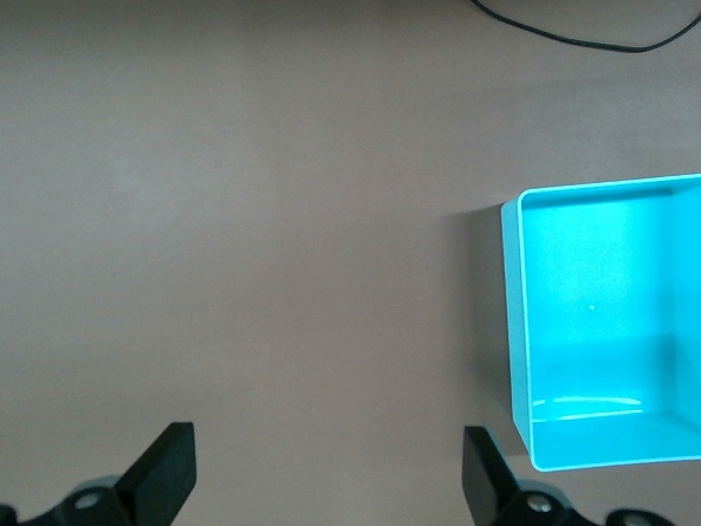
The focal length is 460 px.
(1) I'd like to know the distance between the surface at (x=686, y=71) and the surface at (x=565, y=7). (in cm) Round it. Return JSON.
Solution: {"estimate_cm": 17}
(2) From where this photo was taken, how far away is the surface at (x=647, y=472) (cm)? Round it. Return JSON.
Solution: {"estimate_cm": 61}
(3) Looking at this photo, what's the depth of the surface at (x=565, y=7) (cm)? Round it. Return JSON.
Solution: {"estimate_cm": 55}
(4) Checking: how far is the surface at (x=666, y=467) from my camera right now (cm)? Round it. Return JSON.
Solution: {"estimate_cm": 61}
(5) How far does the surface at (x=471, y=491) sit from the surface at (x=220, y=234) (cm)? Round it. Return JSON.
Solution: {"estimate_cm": 52}
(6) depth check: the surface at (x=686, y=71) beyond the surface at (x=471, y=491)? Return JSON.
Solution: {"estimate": true}
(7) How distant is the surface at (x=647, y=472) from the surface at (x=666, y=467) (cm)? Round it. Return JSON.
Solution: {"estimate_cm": 3}
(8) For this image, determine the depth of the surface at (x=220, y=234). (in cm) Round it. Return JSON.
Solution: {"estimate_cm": 60}
